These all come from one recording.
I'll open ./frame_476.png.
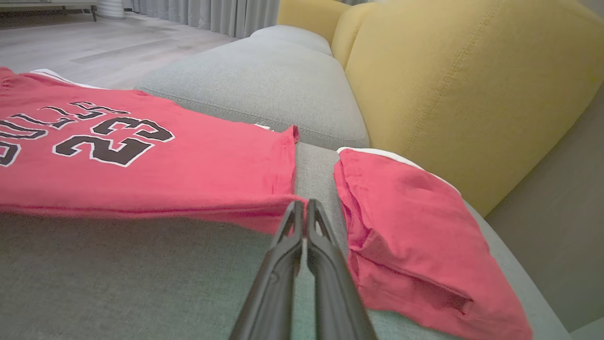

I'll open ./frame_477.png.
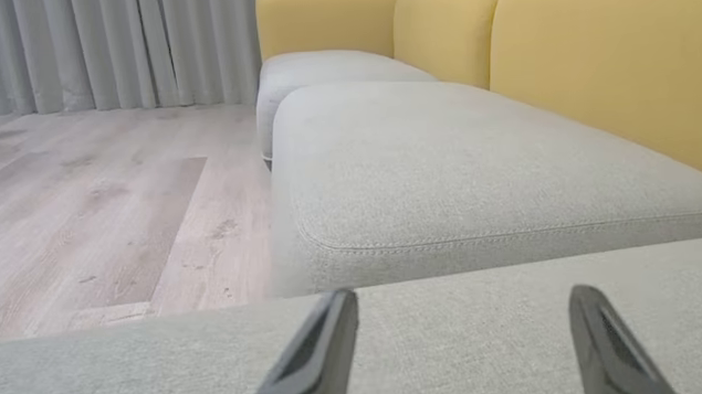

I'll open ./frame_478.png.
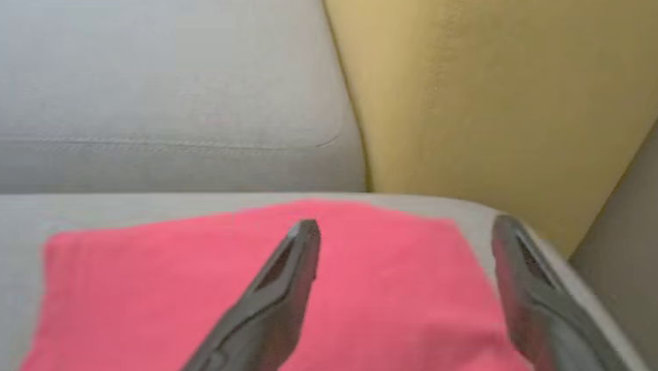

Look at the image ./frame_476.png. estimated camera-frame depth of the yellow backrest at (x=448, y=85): 39.6 cm.
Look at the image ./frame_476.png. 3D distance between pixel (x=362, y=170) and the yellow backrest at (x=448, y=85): 30.0 cm.
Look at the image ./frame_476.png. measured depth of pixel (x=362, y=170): 23.2 cm.
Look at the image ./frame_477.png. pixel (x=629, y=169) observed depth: 60.5 cm.
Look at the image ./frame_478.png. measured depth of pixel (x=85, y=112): 44.8 cm.
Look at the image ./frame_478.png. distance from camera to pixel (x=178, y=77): 49.6 cm.
